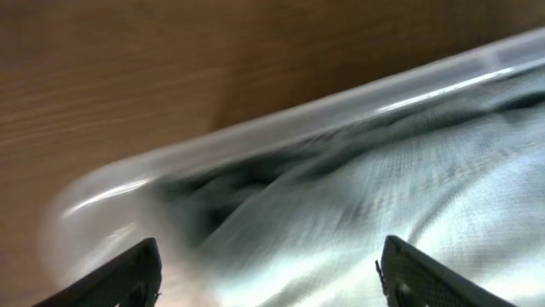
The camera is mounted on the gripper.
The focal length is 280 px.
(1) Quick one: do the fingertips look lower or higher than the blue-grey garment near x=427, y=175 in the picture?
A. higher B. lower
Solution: B.
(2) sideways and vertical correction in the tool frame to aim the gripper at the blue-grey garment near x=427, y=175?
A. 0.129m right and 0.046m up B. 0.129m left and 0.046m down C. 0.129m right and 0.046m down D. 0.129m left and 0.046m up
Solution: C.
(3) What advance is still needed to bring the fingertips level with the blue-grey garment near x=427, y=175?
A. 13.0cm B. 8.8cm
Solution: A.
